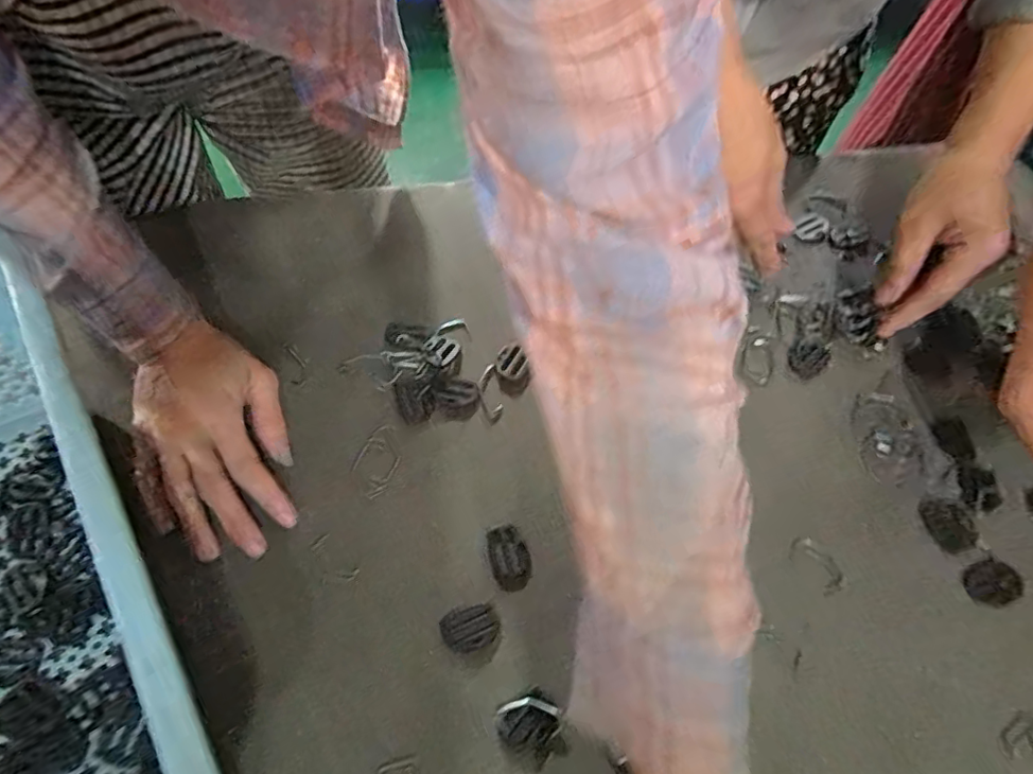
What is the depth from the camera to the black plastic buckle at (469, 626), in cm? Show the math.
Opposite edges: (438, 629), (501, 629)
Physical size parallel to the image plane ≈ 3.6 cm
Size in the image = 501 - 438 = 63 px
Focal length ≈ 600 px
Depth = focal length * physical size / size in the image = 600 * 3.6 / 63 = 34.3 cm
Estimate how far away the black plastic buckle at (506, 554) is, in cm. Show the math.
Opposite edges: (497, 526), (519, 591)
Physical size parallel to the image plane ≈ 4.2 cm
Size in the image = sqrt((519 - 497)^2 + (591 - 526)^2) = 69 px
Depth = focal length * physical size / size in the image = 600 * 4.2 / 69 = 36.5 cm
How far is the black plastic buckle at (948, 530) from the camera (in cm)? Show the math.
Opposite edges: (930, 498), (957, 555)
Physical size parallel to the image plane ≈ 4.1 cm
Size in the image = sqrt((957 - 930)^2 + (555 - 498)^2) = 63 px
Depth = focal length * physical size / size in the image = 600 * 4.1 / 63 = 39.0 cm
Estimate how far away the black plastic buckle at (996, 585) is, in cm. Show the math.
Opposite edges: (961, 582), (1024, 582)
Physical size parallel to the image plane ≈ 3.9 cm
Size in the image = 1024 - 961 = 63 px
Depth = focal length * physical size / size in the image = 600 * 3.9 / 63 = 37.1 cm
